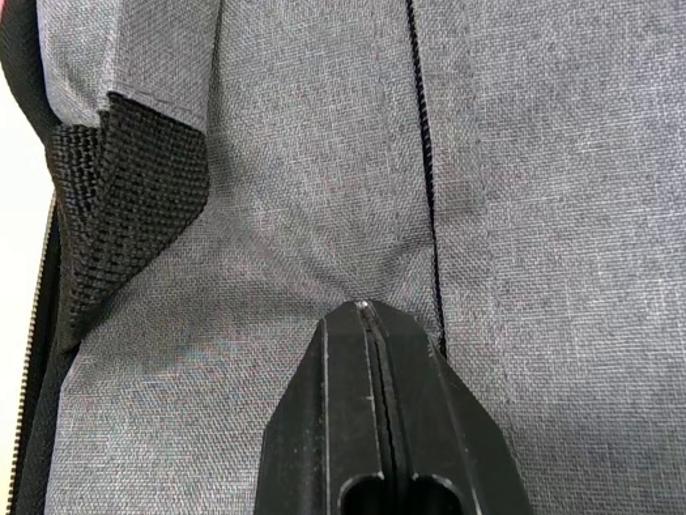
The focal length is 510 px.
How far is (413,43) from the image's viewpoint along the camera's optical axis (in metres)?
0.101

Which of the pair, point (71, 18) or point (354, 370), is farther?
point (71, 18)

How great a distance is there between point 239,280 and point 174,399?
26mm

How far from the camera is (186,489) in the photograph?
3.53 inches

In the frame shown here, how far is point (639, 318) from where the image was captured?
0.083 m

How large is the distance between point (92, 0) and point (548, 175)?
0.306 feet

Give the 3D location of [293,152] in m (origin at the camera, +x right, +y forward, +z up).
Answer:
(-0.010, 0.104, 0.021)

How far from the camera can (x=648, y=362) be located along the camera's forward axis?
0.081 metres

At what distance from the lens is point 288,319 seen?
99 mm

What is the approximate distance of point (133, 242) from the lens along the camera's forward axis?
0.092m

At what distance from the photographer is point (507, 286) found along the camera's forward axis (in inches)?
3.56

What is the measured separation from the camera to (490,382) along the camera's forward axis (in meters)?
0.085

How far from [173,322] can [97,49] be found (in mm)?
56

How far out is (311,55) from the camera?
105mm

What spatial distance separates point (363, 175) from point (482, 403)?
0.153 feet

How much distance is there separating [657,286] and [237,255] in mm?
74

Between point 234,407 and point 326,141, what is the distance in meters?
0.054

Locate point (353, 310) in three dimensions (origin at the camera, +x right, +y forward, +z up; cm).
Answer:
(0.2, 8.4, -0.9)

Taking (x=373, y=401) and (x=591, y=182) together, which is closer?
(x=373, y=401)

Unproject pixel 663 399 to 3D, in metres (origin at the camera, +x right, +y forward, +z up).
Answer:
(0.048, 0.079, -0.021)
